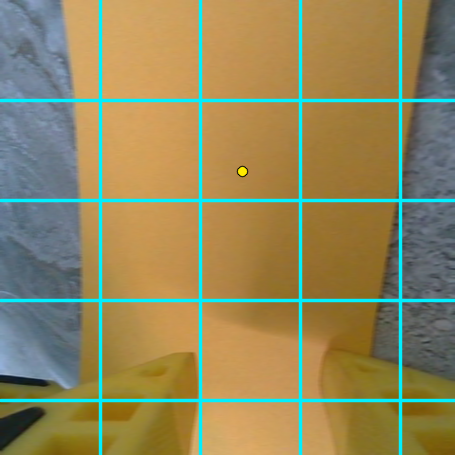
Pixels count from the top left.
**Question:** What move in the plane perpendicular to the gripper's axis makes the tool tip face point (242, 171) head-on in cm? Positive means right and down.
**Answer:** (-0.5, -4.7)

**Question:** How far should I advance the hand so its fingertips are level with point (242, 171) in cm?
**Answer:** 1.6

